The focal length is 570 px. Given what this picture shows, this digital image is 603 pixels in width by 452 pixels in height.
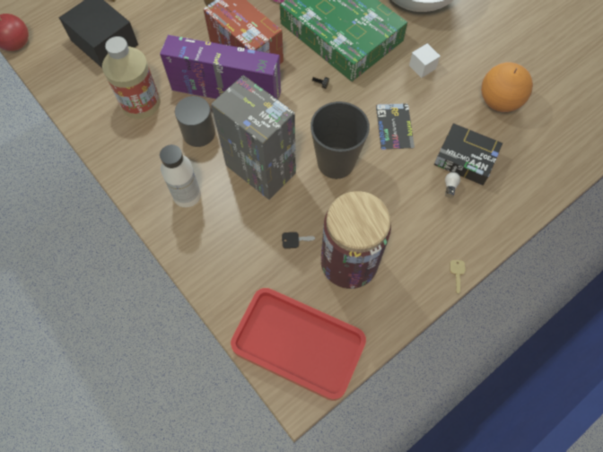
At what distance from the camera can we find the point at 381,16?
0.959 metres

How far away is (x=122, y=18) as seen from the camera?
3.099ft

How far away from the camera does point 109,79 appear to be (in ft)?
2.787

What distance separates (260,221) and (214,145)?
0.155m

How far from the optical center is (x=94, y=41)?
924 mm

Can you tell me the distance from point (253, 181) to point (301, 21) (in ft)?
0.997

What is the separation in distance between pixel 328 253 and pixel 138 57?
1.368 ft

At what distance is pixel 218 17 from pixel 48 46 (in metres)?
0.318

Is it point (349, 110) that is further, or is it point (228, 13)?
point (228, 13)

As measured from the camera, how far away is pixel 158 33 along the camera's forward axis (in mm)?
1005

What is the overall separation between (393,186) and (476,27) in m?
0.361

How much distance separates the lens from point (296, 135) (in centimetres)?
91.7

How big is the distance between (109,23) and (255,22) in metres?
0.246

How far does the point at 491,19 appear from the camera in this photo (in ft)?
3.338

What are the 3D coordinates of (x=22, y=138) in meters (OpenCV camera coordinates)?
(-0.874, -0.274, 1.776)

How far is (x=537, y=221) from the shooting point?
2.806 feet

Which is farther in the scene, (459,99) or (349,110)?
(459,99)

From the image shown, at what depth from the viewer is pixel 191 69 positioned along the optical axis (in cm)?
88.8

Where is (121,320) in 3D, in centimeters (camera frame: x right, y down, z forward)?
(-48.9, 25.7, 153.8)

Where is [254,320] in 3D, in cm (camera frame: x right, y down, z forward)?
(-6.6, 13.2, 79.0)
